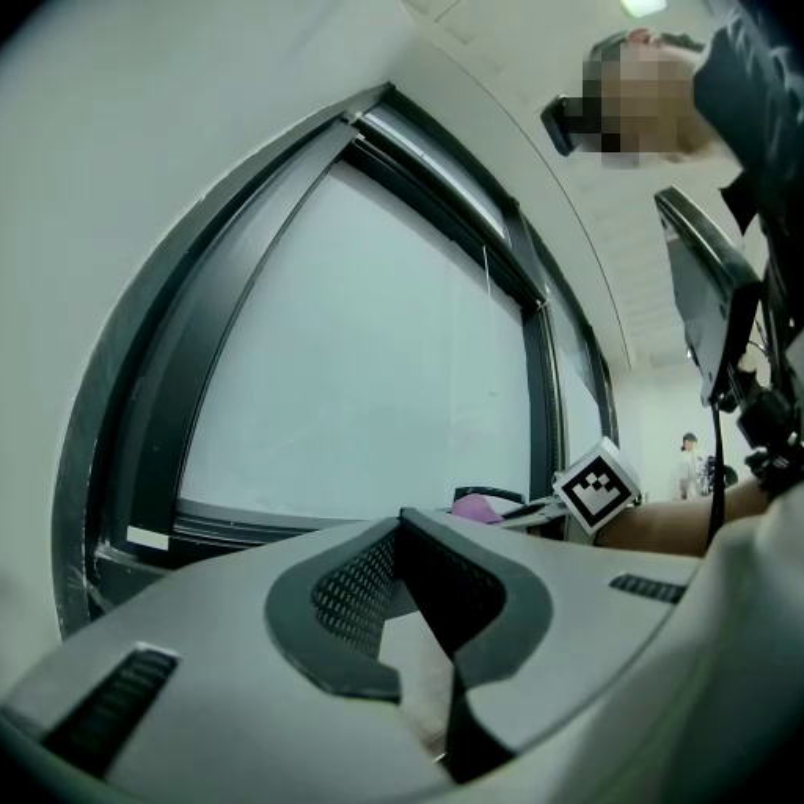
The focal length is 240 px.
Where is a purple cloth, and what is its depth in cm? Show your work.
Position in the image: (473, 506)
Edge pixels: (454, 502), (499, 513)
Apparent span = √((499 - 454)² + (513 - 502)²) = 46 px
Physical span ≈ 6.2 cm
Depth = focal length · physical span / apparent span = 240 · 6.2 / 46 = 32.3 cm
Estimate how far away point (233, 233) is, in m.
0.188
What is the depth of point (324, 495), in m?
0.292
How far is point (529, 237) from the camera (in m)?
0.921
